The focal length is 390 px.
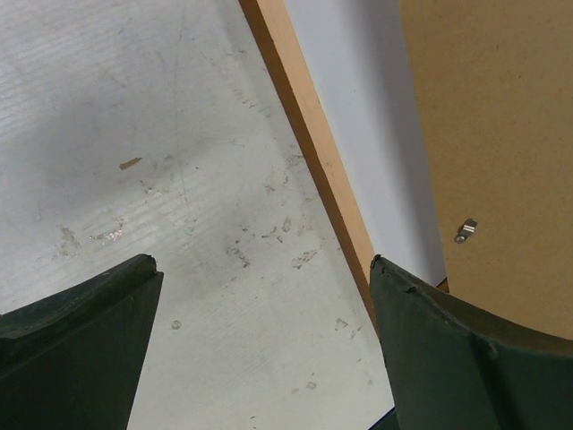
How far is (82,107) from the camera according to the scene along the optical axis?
192mm

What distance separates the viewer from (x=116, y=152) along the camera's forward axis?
20.6cm

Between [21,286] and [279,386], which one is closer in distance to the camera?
[21,286]

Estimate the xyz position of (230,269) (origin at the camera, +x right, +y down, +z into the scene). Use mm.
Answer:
(-38, 37, 261)

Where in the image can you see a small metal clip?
[466, 230]

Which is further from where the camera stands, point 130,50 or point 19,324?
point 130,50

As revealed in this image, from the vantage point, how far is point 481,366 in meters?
0.067

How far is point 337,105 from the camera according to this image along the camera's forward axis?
0.266 m

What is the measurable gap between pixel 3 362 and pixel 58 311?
0.024 m

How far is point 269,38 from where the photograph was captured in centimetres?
21.6

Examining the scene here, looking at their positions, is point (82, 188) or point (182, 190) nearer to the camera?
point (82, 188)

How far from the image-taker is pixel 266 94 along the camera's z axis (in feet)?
0.784

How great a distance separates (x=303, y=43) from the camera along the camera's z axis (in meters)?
0.239

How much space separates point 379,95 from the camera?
0.921 feet

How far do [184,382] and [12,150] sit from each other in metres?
0.183

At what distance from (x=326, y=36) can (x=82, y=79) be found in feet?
0.480

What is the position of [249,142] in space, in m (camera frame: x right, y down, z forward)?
(-0.023, -0.045, 0.242)

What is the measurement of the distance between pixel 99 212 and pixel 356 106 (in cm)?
18.1
